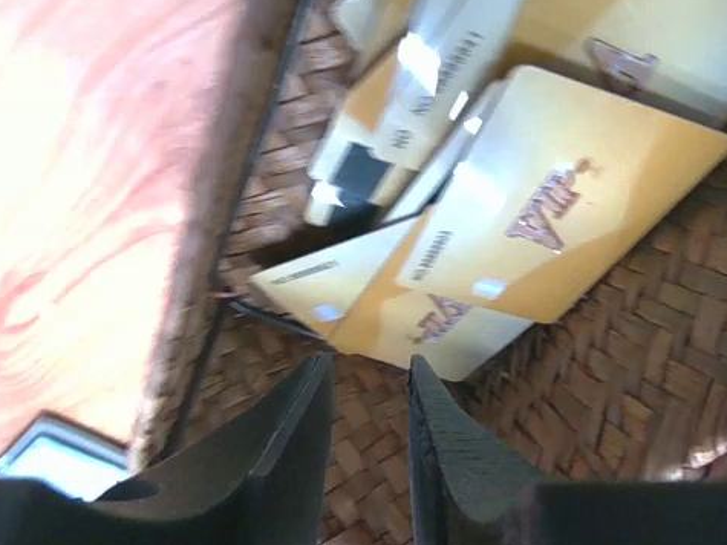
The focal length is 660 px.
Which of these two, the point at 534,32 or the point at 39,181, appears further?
the point at 39,181

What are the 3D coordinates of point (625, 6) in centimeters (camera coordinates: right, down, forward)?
(5.2, -5.3, 12.9)

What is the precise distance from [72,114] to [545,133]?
133 mm

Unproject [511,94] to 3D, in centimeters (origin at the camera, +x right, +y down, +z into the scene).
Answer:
(3.2, -3.9, 14.2)

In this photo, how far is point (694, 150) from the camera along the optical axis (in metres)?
0.15

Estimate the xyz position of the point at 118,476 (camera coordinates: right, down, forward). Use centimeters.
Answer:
(-13.2, 11.0, 35.8)

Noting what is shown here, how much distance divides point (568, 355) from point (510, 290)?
0.03m

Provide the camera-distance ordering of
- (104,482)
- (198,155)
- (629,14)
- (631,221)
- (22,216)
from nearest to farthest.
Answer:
(629,14) < (631,221) < (198,155) < (22,216) < (104,482)

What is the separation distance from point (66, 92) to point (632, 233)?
15.9 cm

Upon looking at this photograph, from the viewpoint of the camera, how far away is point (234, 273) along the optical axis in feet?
0.71

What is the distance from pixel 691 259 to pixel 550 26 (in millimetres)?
64

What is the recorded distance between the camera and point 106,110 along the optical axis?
0.623 ft

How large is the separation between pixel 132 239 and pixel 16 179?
1.56 inches

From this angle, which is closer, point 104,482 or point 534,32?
point 534,32

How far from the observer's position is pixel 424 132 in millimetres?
158

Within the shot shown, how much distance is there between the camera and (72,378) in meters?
0.30

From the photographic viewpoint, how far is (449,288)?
0.20 m

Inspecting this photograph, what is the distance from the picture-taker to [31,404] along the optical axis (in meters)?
0.32

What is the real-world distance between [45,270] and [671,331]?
213 mm

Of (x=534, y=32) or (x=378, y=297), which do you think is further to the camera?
(x=378, y=297)

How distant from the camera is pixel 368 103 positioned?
156mm

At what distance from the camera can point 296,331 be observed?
23.0 cm

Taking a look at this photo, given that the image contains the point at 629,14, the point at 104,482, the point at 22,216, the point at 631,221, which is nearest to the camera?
the point at 629,14
